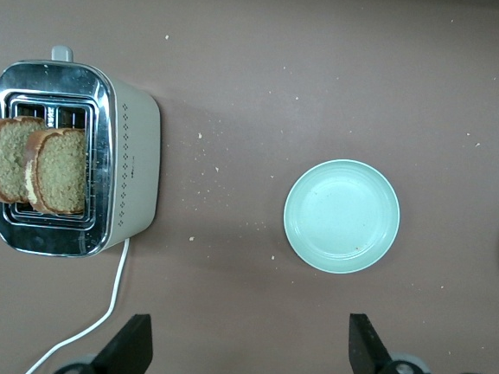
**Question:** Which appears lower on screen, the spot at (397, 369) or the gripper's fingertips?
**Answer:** the spot at (397, 369)

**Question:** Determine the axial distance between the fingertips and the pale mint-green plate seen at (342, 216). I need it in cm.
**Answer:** 42.6 cm

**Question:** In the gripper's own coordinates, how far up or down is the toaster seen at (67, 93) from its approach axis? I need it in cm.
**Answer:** 16.4 cm up

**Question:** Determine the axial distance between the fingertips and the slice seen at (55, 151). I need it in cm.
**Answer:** 23.8 cm

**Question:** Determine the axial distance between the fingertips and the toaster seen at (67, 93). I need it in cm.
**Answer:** 26.0 cm

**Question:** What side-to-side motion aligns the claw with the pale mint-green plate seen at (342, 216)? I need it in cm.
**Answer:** 13.1 cm to the right

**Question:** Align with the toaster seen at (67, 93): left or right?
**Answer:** left

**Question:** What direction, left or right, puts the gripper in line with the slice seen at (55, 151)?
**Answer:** left

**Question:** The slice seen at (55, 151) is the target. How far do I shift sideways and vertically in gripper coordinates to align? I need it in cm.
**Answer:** 24.7 cm to the left; 9.3 cm up

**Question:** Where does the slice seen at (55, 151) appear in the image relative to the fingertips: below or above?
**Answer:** above

